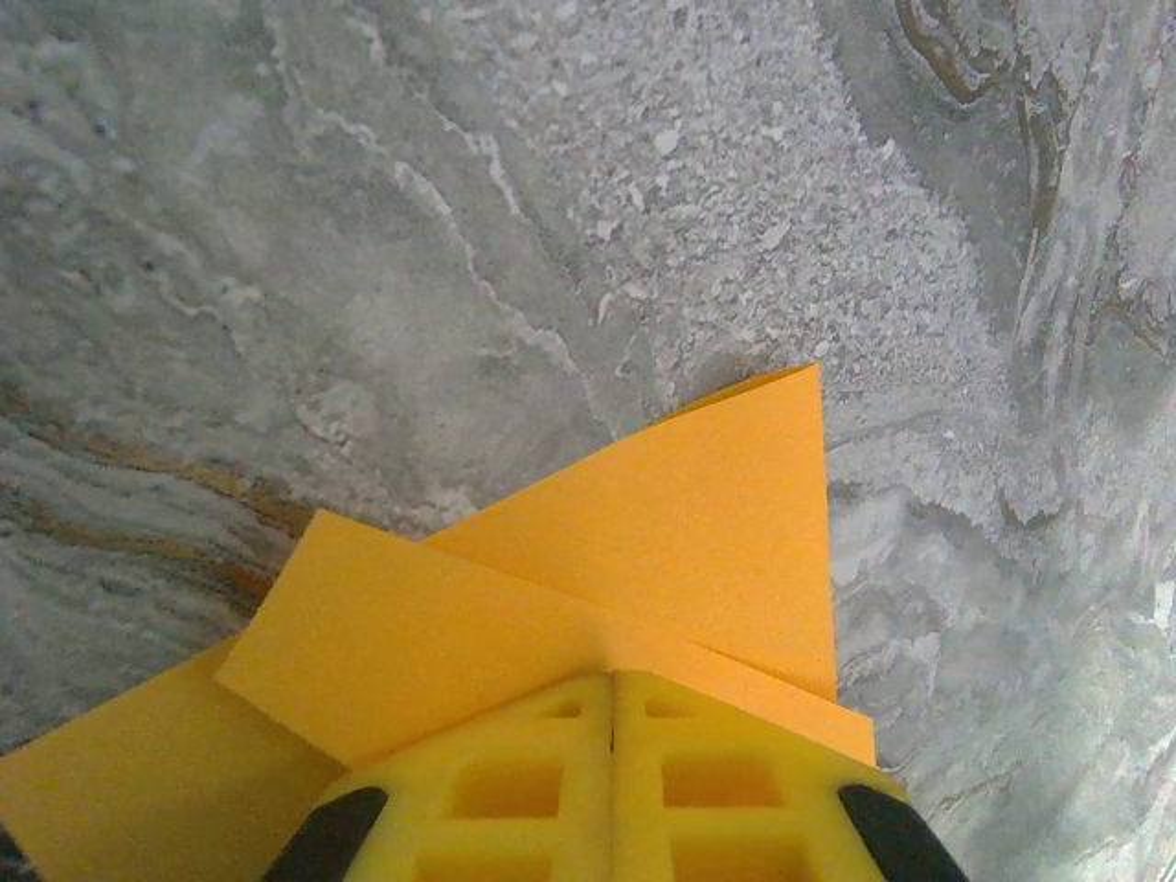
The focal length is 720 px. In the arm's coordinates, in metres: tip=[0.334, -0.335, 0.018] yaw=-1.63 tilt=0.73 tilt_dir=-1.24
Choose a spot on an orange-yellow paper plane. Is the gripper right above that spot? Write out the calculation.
Orange-yellow paper plane: at (667, 555)
Where the gripper would land: (598, 707)
Offset right in the picture ≈ 0.009 m
Offset up in the picture ≈ 0.021 m
Picture right, in the arm's axes = (cos(yaw), sin(yaw)) = (cos(-1.63), sin(-1.63)) = (-0.059, -0.998)
Picture up, in the arm's axes = (-sin(yaw), cos(yaw)) = (0.998, -0.059)
Move = offset right · picture right + offset up · picture up = 0.009 · (-0.059, -0.998) + 0.021 · (0.998, -0.059) = (0.020, -0.010) m
New position = tip + move = (0.334, -0.335) + (0.020, -0.010) = (0.354, -0.345) m
Distance to move = √(0.020² + (-0.010)²) = 0.022 m
Lined up (within 0.02 m)? 0.022 ≥ 0.02, so no
